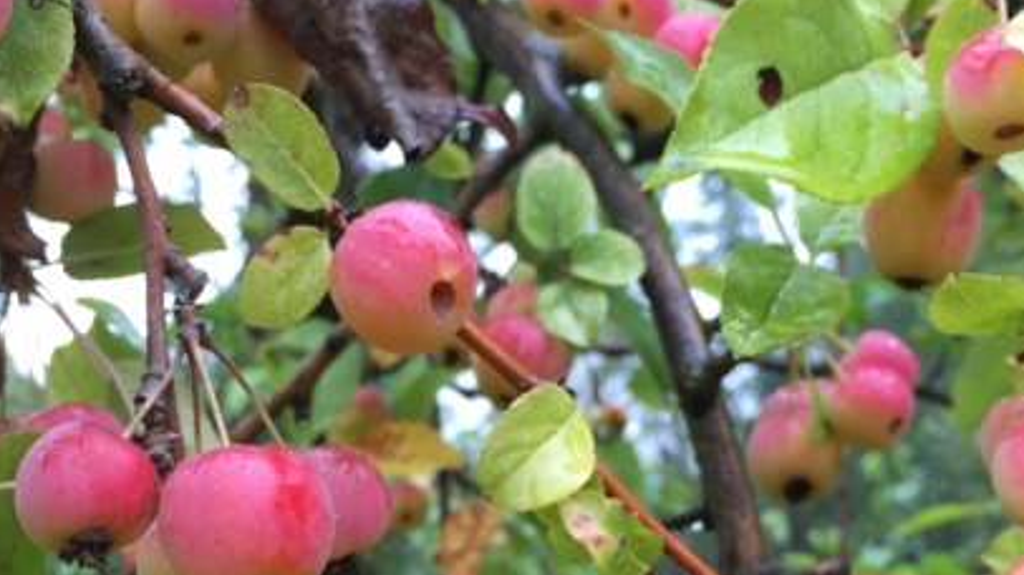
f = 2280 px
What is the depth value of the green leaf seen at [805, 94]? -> About 39.7 cm
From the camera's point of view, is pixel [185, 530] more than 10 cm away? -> Yep
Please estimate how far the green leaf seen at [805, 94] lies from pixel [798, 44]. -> About 0.9 cm
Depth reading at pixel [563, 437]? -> About 38.3 cm
